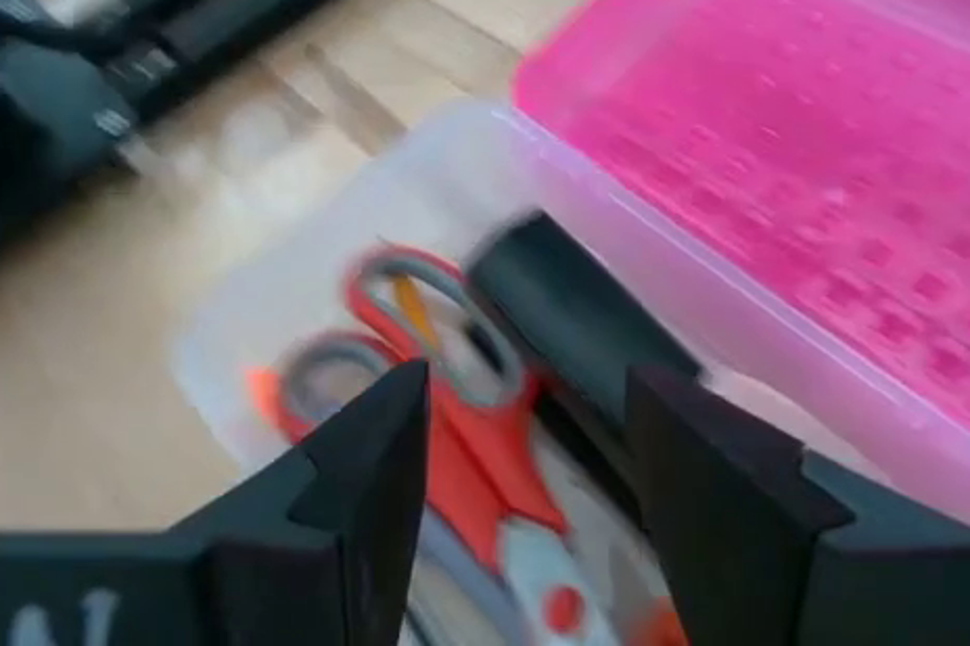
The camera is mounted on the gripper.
[request] is it lined up with the scissors @ (x=473, y=442) within 2.6cm or not
Write 1 for yes and 0 for no.
[reply] 0
[request] is it lined up with the box @ (x=258, y=345) within 4cm or not
Write 1 for yes and 0 for no.
[reply] 0
[request] How much does the wrist need to advance for the fingertips to be even with the scissors @ (x=473, y=442)? I need it in cm. Roughly is fine. Tell me briefly.
[reply] Around 5cm to go.
[request] Tell me the distance from the viewpoint to the box @ (x=258, y=345). I need it in cm. Roughly is fine. Answer in a sentence.
[reply] The box @ (x=258, y=345) sits about 21cm away.
